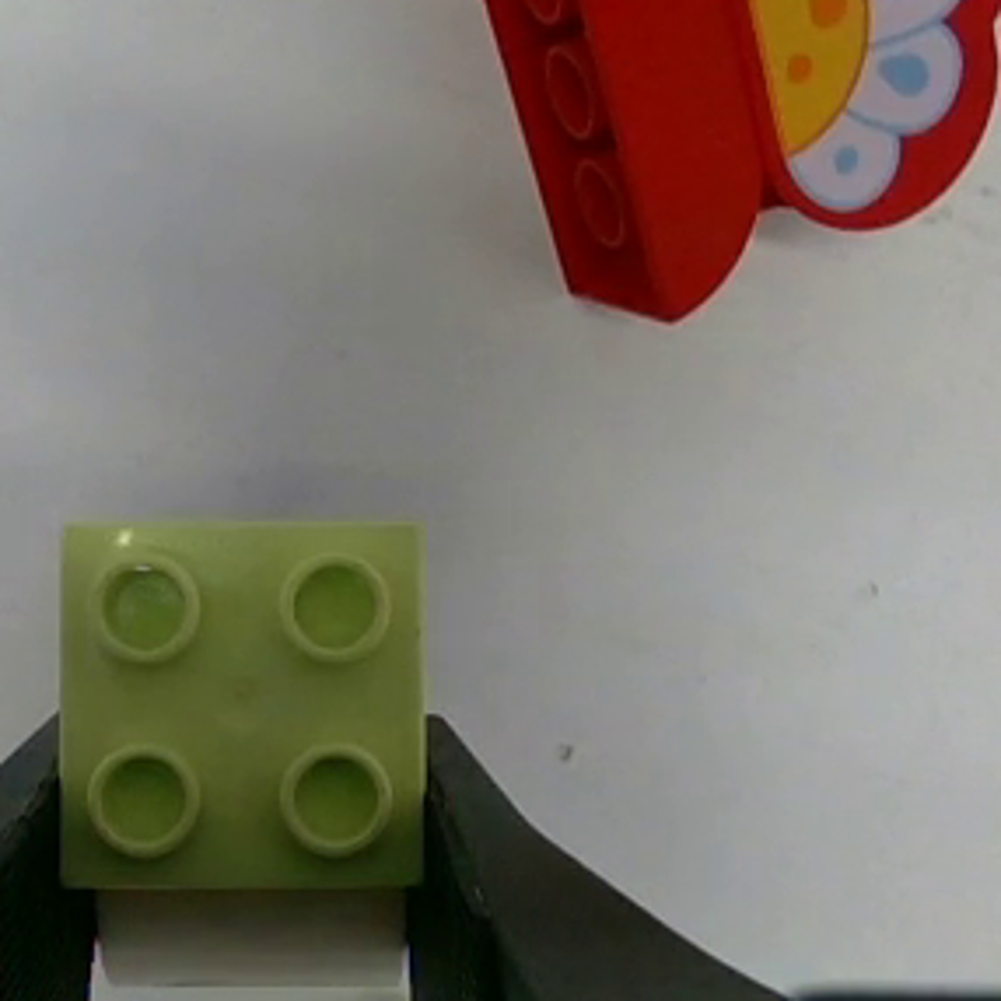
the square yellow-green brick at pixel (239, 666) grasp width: 3 centimeters.
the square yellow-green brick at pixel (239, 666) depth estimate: 12 centimeters.
